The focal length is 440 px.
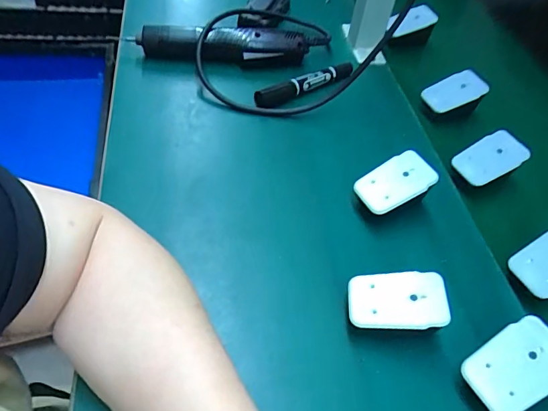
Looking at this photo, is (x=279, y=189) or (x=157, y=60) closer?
(x=279, y=189)

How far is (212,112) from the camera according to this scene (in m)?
0.484

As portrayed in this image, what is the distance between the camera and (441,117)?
1.664ft

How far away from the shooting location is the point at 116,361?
236mm

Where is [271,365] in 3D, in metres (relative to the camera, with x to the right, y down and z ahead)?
(-0.002, 0.116, 0.318)

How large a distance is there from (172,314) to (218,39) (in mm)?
378

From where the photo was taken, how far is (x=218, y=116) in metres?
0.482

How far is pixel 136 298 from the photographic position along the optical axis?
9.58 inches

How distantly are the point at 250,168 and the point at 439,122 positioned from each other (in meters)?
0.237

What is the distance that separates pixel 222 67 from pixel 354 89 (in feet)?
0.552

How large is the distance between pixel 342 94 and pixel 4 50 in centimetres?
75.6

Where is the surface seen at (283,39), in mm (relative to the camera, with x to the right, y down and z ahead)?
(11, -197, 518)

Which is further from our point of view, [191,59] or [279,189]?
[191,59]

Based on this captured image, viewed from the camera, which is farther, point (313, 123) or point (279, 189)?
point (313, 123)

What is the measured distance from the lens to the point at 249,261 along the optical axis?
37.0cm

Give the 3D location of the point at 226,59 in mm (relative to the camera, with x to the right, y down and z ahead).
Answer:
(-58, -178, 534)

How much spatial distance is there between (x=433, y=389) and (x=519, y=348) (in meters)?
0.065

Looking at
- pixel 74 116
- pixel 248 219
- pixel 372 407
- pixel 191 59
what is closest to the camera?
pixel 372 407

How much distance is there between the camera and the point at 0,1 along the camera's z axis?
2.660 ft

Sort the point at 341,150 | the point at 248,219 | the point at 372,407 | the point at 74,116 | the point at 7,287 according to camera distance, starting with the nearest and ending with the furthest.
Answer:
the point at 7,287 < the point at 372,407 < the point at 248,219 < the point at 341,150 < the point at 74,116

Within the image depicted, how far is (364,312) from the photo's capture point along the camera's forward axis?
12.51 inches

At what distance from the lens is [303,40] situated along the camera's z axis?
1.744ft

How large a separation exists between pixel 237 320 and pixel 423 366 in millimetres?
140
